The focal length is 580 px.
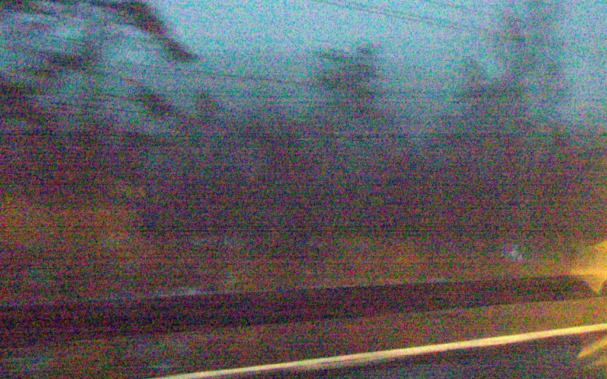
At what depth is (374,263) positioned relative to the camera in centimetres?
2293

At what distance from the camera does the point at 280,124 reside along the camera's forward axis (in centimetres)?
3048

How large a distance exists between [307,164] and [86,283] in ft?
59.7

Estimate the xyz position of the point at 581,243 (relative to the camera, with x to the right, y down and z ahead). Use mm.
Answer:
(13937, 2587, 28103)

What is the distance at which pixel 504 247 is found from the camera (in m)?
44.9

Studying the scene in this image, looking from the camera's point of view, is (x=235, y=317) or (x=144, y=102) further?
(x=144, y=102)

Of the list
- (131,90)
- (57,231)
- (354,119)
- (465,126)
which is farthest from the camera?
(465,126)

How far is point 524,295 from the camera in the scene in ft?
22.8

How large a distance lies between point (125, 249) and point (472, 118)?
33.1 m

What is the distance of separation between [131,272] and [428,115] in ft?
115

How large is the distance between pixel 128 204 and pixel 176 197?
112 ft

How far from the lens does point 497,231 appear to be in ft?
150

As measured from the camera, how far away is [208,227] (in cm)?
5924

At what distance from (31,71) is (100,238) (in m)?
12.4

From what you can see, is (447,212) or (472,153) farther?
(447,212)

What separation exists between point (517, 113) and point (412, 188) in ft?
38.6

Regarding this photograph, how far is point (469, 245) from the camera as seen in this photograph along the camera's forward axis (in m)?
45.3

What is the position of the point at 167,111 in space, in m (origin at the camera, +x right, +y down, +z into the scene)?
(-7.88, -4.39, 35.22)

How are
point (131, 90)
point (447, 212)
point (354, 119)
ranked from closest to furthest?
point (354, 119), point (131, 90), point (447, 212)

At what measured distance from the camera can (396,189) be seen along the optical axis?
2827 centimetres

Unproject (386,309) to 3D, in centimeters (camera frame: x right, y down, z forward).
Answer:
(87, 120, 599)

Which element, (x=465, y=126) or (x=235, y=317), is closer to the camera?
(x=235, y=317)

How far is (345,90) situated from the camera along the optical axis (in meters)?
32.2
